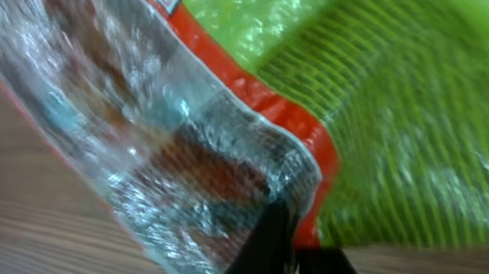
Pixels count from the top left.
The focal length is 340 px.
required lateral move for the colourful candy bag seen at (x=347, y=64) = Right.
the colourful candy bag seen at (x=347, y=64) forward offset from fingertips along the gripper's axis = 0.011 m.
